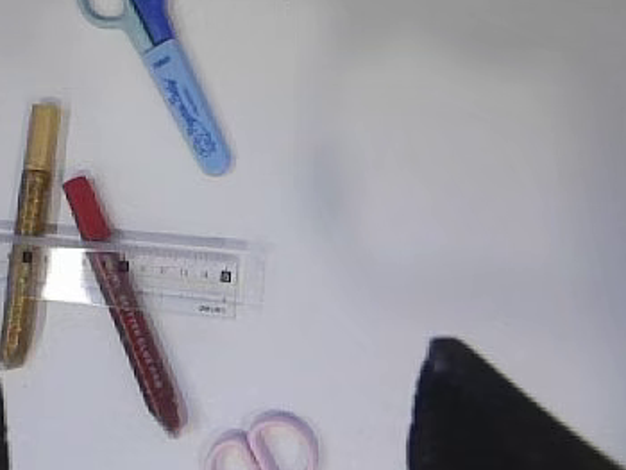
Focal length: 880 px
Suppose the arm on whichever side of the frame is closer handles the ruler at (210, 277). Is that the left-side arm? yes
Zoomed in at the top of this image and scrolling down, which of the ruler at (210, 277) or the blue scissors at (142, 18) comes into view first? the blue scissors
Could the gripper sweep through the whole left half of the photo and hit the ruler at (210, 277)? yes
